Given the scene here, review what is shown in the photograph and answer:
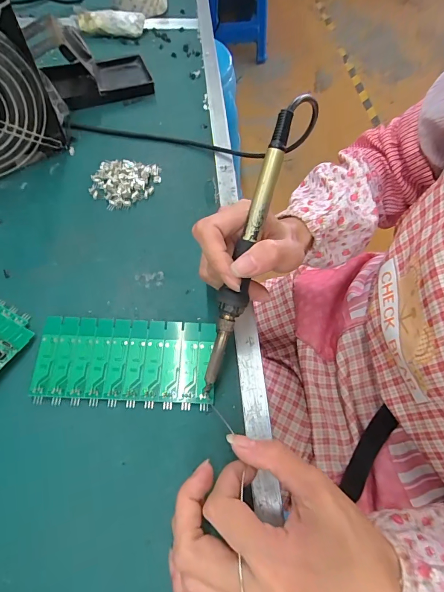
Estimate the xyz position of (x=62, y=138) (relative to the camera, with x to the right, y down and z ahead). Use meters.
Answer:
(-0.179, -0.177, 0.383)

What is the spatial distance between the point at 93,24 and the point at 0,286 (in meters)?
0.42

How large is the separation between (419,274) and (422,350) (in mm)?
61

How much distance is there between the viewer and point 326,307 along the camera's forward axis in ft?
1.52

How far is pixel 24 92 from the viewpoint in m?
0.33

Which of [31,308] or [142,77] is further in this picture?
[142,77]

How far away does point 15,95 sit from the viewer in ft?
1.05

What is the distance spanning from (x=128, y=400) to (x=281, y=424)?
0.21 m

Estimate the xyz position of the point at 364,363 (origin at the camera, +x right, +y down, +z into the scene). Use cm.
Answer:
(16.3, 7.7, 38.9)

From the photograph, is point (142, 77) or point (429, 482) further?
point (142, 77)

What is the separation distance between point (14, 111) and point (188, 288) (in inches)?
9.48

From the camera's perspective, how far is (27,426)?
0.864 feet

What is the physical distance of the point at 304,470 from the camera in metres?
0.20

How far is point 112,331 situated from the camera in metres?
0.28

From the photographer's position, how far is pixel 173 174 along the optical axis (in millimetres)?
379

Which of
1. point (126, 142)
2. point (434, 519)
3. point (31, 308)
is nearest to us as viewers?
point (434, 519)

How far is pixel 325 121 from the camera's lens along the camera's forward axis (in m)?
1.75

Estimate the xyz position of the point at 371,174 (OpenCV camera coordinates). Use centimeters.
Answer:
(15.7, -12.8, 35.9)

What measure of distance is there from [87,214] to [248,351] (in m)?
0.22

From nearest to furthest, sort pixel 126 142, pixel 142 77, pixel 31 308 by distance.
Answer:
pixel 31 308
pixel 126 142
pixel 142 77

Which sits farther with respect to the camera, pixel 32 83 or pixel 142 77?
pixel 142 77

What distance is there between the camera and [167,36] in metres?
0.51

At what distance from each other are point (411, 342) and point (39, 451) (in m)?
0.31
